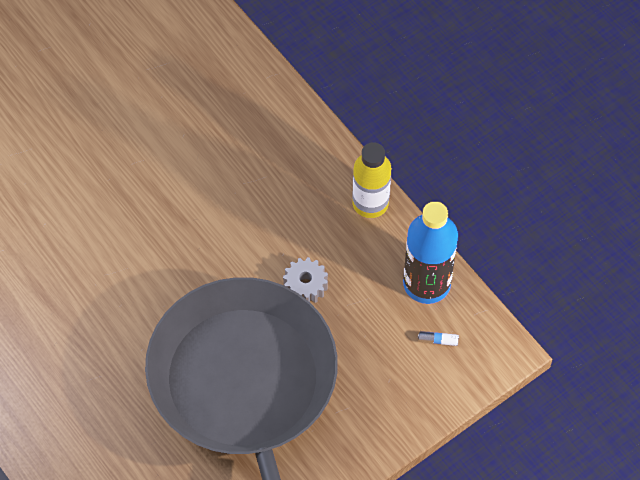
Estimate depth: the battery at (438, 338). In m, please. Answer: 2.50 meters.
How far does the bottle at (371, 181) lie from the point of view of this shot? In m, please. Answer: 2.51 meters.
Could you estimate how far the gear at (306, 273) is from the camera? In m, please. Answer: 2.54 meters.
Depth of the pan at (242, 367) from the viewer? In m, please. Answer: 2.50 meters.
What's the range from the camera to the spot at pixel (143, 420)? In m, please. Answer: 2.47 meters.
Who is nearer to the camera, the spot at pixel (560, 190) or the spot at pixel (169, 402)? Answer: The spot at pixel (169, 402).
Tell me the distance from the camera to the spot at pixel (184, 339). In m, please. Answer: 2.51 meters.
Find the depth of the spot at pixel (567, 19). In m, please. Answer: 3.85 meters.
